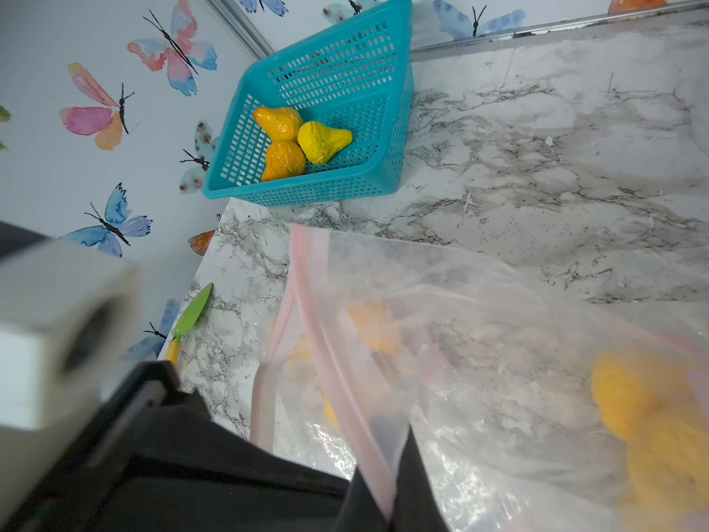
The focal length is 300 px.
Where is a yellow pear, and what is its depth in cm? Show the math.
Pixel: (323, 141)
Endpoints: (297, 137), (341, 150)
Span in pixels = sqrt((341 - 297)**2 + (150 - 137)**2) = 46 px
True span ~ 7.1 cm
Distance from the camera = focal length * true span / span in pixels = 300 * 7.1 / 46 = 46.3 cm
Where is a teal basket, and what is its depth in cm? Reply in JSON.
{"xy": [344, 76], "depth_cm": 51.0}
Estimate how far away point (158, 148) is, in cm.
57.3
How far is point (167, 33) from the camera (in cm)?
54.3
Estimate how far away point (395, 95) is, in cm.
35.4
